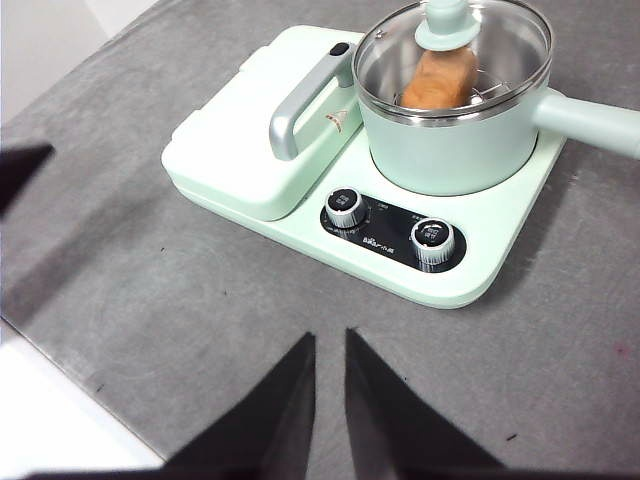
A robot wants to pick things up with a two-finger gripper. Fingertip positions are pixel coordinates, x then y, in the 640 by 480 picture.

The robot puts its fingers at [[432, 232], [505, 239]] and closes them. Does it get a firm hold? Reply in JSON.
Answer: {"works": false, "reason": "finger_hits_object"}

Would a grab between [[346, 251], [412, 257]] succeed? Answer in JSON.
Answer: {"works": false, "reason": "finger_hits_object"}

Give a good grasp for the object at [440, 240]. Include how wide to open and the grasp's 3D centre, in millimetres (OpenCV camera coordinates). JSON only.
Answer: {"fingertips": [[399, 246], [467, 241]], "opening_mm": 54, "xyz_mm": [84, 5, 363]}

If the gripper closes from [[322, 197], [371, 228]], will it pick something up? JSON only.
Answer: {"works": true}

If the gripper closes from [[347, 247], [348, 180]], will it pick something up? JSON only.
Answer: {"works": false, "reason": "blocked"}

